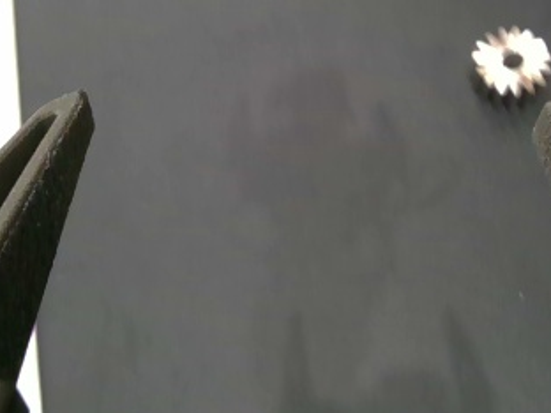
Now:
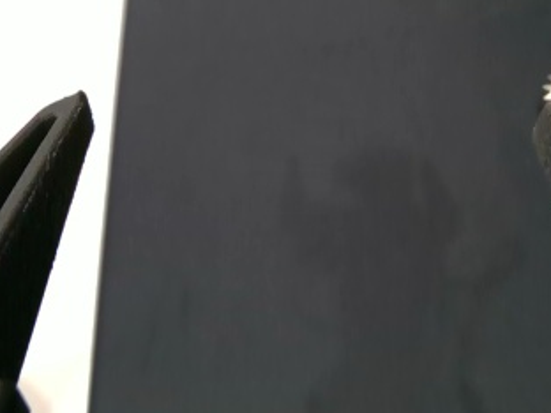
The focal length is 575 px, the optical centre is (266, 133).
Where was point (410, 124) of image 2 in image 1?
[338, 111]
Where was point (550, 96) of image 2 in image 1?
[483, 67]
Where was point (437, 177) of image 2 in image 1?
[372, 166]
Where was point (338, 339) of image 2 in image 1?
[291, 354]
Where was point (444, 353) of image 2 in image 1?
[399, 353]
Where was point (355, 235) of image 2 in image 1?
[295, 240]
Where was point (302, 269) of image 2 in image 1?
[245, 284]
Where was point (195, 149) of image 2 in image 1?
[111, 165]
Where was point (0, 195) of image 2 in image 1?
on the gripper
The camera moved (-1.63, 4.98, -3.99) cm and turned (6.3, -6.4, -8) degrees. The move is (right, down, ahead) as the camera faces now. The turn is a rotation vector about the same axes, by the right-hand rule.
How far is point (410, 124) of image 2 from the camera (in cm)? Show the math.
In image 1: (338, 111)
Lens distortion: small
With the camera's turn undone = (338, 111) rotated by (-6.3, 6.4, 8) degrees = (403, 189)
Disparity in y = 189 - 124 = 65 px
Pixels from centre = 189 - 133 = 56 px
Depth = (focal length * move down - pixels from centre * move ahead) / disparity = (575 * 4.98 - 56 * (-3.99)) / 65 = (2863.5 - (-223.44)) / 65 = 3086.94 / 65 = 47.5 cm
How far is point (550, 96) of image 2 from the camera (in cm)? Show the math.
In image 1: (483, 67)
Lens distortion: small
With the camera's turn undone = (483, 67) rotated by (-6.3, 6.4, 8) degrees = (562, 165)
Disparity in y = 165 - 96 = 69 px
Pixels from centre = 165 - 133 = 32 px
Depth = (focal length * move down - pixels from centre * move ahead) / disparity = (575 * 4.98 - 32 * (-3.99)) / 69 = (2863.5 - (-127.68)) / 69 = 2991.18 / 69 = 43.4 cm
